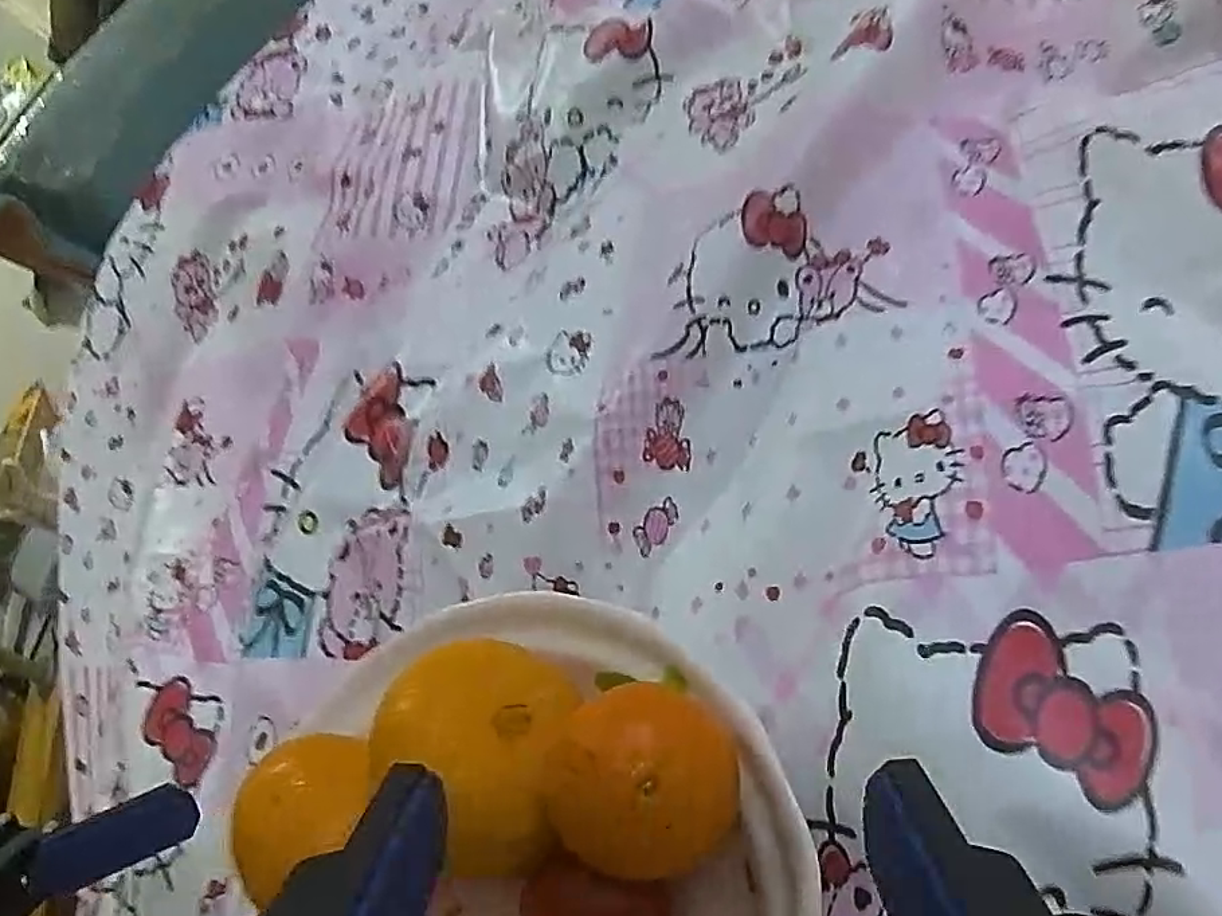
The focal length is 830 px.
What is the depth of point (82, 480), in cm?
39.8
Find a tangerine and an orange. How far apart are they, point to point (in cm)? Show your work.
Tangerine: pixel (302, 798), depth ≈ 20.8 cm
Orange: pixel (474, 713), depth ≈ 19.3 cm
Offset in the image plane ≈ 6.1 cm
Depth offset = 20.8 - 19.3 = 1.5 cm
Total distance = √(offset in the image plane² + depth offset²) = √(6.1² + 1.5²) = 6.3 cm
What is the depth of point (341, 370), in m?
0.357
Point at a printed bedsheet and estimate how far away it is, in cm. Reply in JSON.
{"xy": [1146, 222], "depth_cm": 18.6}
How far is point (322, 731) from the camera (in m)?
0.254
